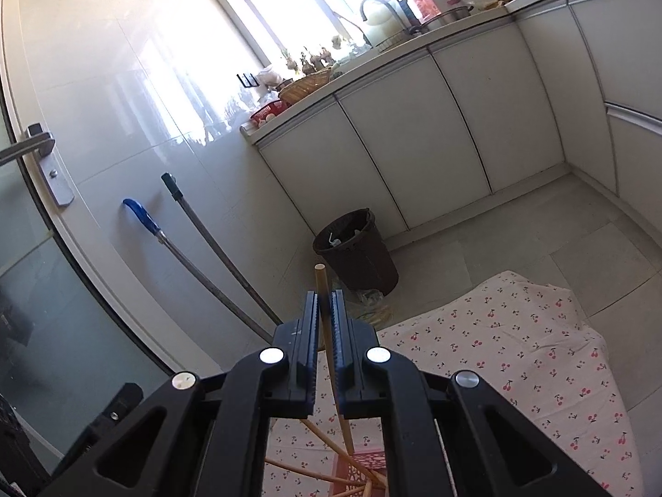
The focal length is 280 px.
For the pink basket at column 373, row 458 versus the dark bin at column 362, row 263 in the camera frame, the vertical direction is down.
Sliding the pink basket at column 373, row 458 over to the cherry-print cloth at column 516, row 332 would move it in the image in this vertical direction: up.
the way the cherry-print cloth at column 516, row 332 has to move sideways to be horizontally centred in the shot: left.
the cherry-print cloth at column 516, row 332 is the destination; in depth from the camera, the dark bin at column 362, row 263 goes closer
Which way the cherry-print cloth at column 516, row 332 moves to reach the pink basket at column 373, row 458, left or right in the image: left.
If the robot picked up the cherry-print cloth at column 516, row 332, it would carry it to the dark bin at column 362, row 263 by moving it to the left in the frame.
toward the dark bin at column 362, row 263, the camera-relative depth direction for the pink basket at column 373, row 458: farther
